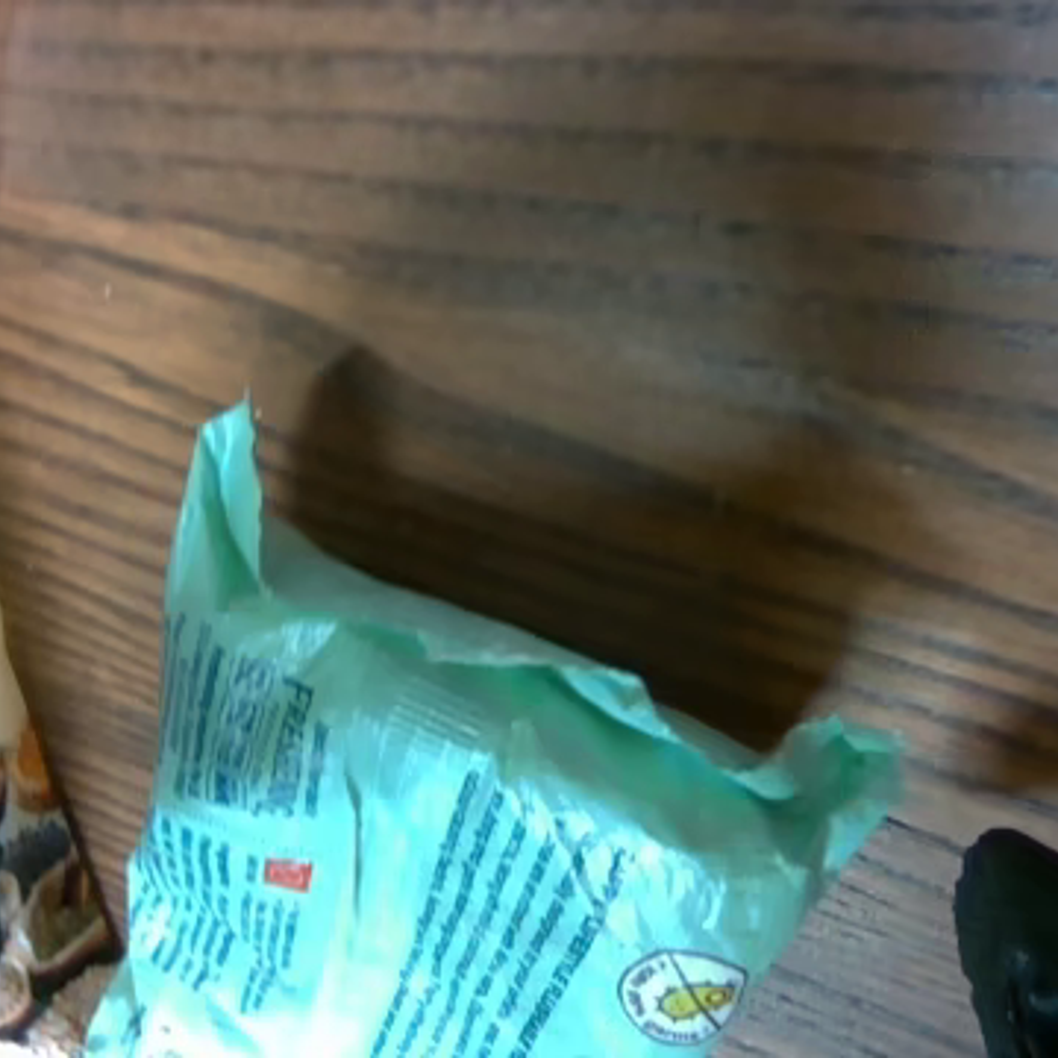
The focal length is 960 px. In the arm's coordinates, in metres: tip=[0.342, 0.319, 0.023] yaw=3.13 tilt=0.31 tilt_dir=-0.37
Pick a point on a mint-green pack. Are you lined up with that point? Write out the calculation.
Mint-green pack: pixel (474, 865)
Going straight down, the gripper lands at: (501, 873)
Offset right in the image ≈ -0.002 m
Offset up in the image ≈ 0.003 m
Image right, in the arm's axes = (cos(yaw), sin(yaw)) = (cos(3.13), sin(3.13)) = (-1.000, 0.012)
Image up, in the arm's axes = (-sin(yaw), cos(yaw)) = (-0.012, -1.000)
Move = offset right × image right + offset up × image up = -0.002 × (-1.000, 0.012) + 0.003 × (-0.012, -1.000) = (0.002, -0.003) m
Target = tip + move = (0.342, 0.319) + (0.002, -0.003) = (0.344, 0.316) m
Length of the move = √(0.002² + (-0.003)²) = 0.004 m
Lined up (within 0.02 m)? 0.004 < 0.02, so yes
